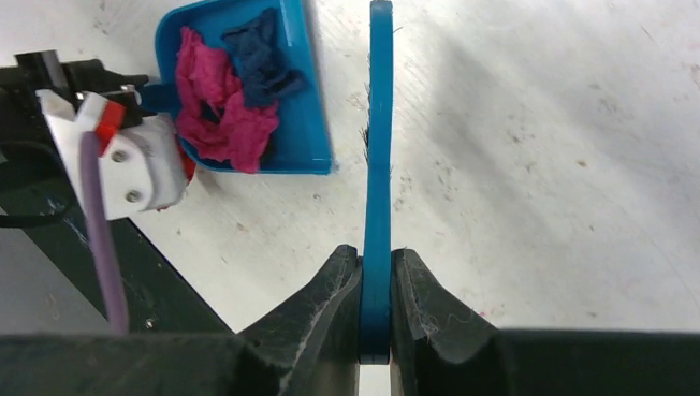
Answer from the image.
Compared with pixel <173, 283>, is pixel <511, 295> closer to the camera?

yes

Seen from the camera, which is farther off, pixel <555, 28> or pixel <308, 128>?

That's pixel <308, 128>.

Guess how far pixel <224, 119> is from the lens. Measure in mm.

That's 336 mm.

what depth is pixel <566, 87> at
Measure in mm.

Approximately 259 mm.

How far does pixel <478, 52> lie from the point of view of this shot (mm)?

Roughly 272 mm from the viewpoint.

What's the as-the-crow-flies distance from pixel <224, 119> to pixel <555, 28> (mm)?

Around 223 mm, point to point.

